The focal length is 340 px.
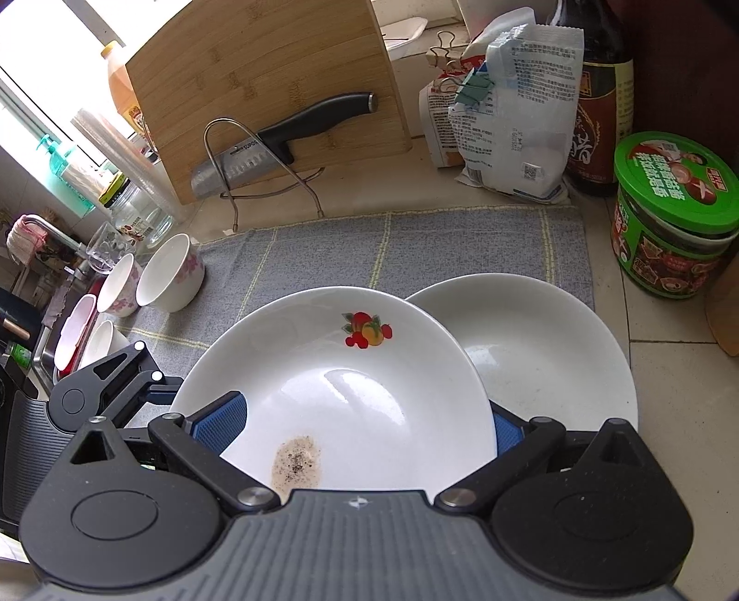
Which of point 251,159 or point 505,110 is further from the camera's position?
point 251,159

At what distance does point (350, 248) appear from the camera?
1.050ft

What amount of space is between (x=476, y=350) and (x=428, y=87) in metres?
0.24

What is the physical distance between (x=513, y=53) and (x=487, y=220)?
0.14 metres

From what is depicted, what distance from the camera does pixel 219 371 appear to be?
0.17 metres

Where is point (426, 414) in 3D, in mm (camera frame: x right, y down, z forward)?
(27, 40, 134)

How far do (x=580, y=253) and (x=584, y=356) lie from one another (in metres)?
0.10

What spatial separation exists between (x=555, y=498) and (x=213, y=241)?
1.583ft

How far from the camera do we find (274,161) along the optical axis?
1.074ft

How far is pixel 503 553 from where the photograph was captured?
0.04 metres

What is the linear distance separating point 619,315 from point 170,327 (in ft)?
1.54

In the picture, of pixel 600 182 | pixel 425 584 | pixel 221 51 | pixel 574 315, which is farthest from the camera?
pixel 221 51

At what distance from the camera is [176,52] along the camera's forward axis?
10.59 inches

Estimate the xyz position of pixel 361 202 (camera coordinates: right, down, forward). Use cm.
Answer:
(0.4, -11.9, 34.6)

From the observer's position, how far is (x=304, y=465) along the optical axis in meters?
0.15

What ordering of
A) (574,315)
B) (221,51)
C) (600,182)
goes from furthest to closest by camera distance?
1. (221,51)
2. (600,182)
3. (574,315)

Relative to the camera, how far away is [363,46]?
221mm

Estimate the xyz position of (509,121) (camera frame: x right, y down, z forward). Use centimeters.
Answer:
(11.3, -14.5, 20.8)

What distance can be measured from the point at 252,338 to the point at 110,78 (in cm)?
55.6

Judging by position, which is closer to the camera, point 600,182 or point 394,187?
point 600,182

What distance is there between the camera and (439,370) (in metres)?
0.13

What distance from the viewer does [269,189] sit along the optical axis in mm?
443

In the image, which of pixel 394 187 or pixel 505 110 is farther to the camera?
pixel 394 187
